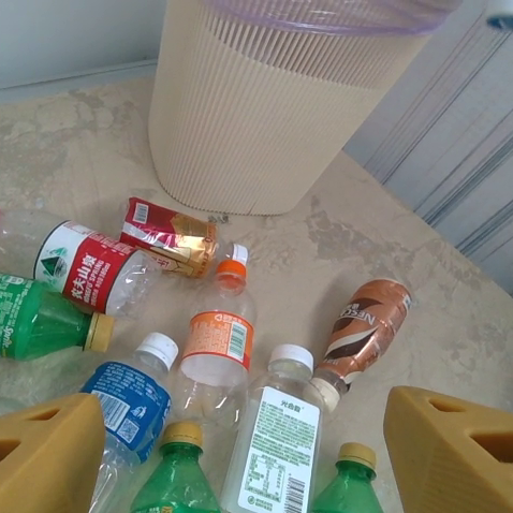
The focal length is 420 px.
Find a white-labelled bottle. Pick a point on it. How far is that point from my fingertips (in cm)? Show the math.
Where the fingertips would meet: pixel (240, 407), depth ≈ 9.4 cm
White-labelled bottle: pixel (274, 462), depth ≈ 31.2 cm
Ahead = object depth - fingertip depth = 31.2 - 9.4 = 21.8 cm
Right of the fingertips ≈ 2.7 cm
Down from the fingertips ≈ 12.1 cm
Straight-line distance = √(ahead² + right² + down²) = √(21.8² + 2.7² + 12.1²) = 25.1 cm
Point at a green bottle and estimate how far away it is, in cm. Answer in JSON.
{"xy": [6, 316], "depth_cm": 28.9}
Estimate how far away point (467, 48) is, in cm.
59.8
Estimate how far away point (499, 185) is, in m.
0.642
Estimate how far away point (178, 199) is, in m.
0.496
